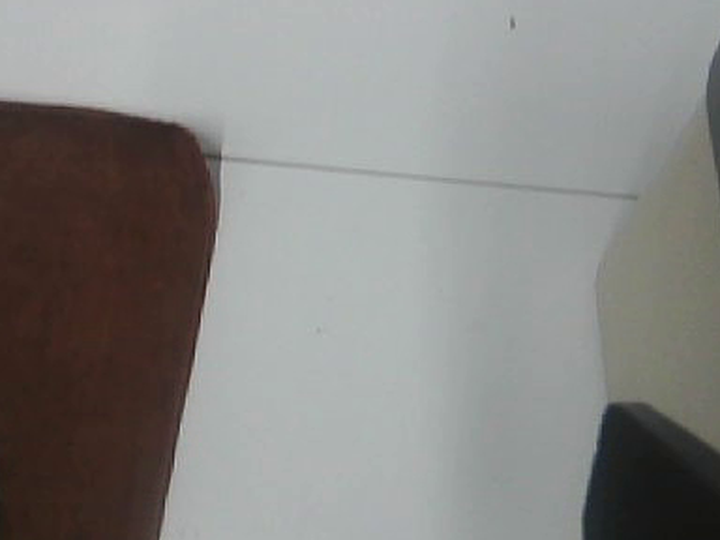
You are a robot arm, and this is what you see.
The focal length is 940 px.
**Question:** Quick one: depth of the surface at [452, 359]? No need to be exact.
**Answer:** Approx. 46 centimetres

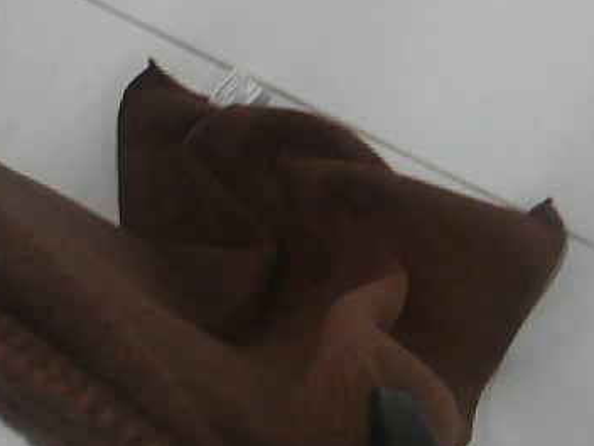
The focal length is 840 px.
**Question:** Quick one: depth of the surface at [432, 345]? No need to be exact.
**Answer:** Approx. 49 centimetres

